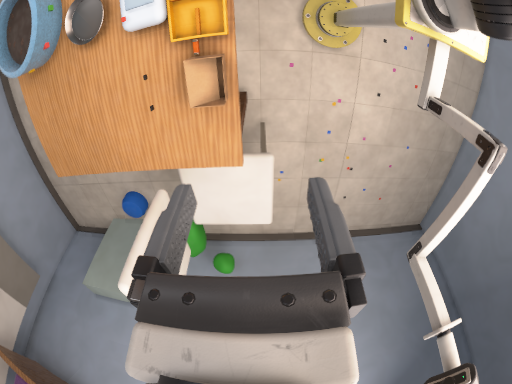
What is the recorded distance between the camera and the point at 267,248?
2068mm

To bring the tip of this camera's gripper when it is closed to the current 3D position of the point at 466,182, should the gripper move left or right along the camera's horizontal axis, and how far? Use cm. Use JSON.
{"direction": "right", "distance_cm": 35.5}

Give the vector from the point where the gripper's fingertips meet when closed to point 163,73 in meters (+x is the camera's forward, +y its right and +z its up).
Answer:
(0.432, -0.280, 0.363)

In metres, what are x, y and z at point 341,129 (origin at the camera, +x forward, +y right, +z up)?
(1.430, 0.608, 0.444)

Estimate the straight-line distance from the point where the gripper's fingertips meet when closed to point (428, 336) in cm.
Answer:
41.0

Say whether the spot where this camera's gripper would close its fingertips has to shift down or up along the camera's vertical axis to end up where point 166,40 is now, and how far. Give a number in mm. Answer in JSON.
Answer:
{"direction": "up", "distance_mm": 442}

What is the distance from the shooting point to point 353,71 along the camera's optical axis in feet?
3.78

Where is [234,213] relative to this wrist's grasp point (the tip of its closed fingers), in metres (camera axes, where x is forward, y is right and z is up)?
(1.142, -0.122, -0.126)

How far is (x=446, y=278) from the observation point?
153.9 centimetres

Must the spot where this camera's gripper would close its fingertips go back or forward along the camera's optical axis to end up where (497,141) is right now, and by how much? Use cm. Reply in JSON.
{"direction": "forward", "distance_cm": 4.5}

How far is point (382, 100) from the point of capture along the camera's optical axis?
1258mm

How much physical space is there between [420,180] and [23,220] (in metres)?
4.06

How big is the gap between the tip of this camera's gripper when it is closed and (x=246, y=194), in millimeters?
1045

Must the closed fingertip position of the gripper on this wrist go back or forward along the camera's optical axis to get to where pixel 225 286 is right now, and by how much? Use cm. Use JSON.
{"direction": "back", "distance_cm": 6.5}

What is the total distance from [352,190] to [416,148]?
0.70 m

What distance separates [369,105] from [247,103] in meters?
0.84

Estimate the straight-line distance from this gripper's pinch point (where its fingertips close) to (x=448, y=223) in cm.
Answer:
38.0

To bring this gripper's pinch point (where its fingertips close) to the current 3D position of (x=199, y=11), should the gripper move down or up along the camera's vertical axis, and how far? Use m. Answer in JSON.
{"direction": "up", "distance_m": 0.487}

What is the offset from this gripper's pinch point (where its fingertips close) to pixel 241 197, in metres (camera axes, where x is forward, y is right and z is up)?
(1.058, -0.075, -0.031)

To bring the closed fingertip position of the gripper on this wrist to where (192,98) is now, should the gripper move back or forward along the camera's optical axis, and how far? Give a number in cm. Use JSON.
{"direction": "forward", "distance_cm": 42.1}
